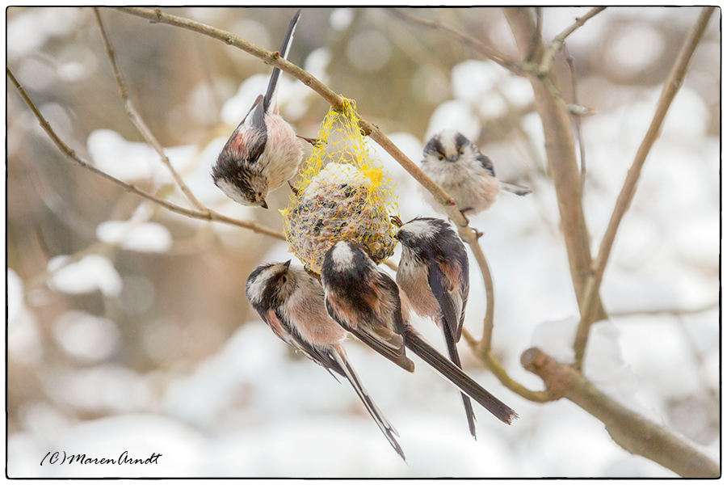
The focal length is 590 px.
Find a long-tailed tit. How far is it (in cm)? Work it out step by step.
Location: (437, 282)
Edge pixels: (419, 217), (476, 437)
Size in pixels = √((476 − 419)² + (437 − 217)²) = 227 px
Actual size ≈ 13.0 cm
Distance from the camera = focal length × actual size / size in pixels = 590 × 13.0 / 227 = 33.8 cm
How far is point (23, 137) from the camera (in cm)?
49.5
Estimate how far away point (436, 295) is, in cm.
33.5
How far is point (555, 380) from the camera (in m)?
0.487
